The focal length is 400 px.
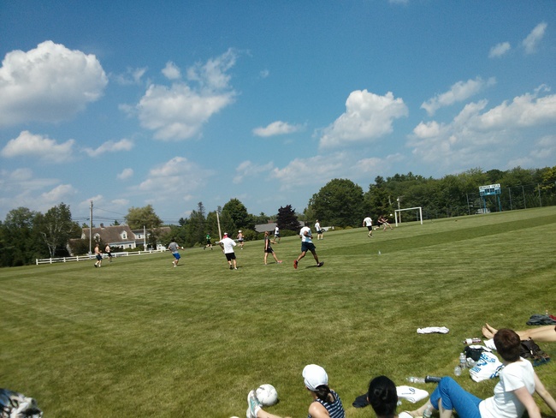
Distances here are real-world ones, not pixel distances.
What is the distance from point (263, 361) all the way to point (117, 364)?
2.88m

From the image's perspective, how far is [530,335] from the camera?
5.41m

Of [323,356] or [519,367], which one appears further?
[323,356]

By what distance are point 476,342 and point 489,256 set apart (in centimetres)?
913

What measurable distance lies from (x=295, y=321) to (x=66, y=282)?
21260 millimetres

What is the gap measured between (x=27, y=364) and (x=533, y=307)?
388 inches

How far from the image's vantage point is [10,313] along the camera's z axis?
49.2 feet

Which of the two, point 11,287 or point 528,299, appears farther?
point 11,287

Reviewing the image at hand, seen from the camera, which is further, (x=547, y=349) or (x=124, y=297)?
(x=124, y=297)

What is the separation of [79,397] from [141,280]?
14868mm

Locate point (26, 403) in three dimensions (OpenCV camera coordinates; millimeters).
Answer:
(-2552, 1970, 4117)

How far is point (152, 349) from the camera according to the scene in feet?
26.8

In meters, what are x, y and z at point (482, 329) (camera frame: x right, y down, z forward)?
(3.35, 1.97, 6.65)

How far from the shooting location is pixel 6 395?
401cm

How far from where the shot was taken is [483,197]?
261 ft

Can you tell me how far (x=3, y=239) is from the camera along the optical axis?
74.8 meters

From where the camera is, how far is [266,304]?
10.8 meters

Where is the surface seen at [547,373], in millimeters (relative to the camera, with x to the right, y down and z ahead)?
(3236, 1980, 4871)

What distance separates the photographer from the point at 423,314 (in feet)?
26.2

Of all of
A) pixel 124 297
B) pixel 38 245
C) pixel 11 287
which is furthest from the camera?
pixel 38 245

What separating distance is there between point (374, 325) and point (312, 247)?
31.2 ft

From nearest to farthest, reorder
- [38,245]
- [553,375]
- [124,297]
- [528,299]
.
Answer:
[553,375]
[528,299]
[124,297]
[38,245]

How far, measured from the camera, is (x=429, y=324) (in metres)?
7.38
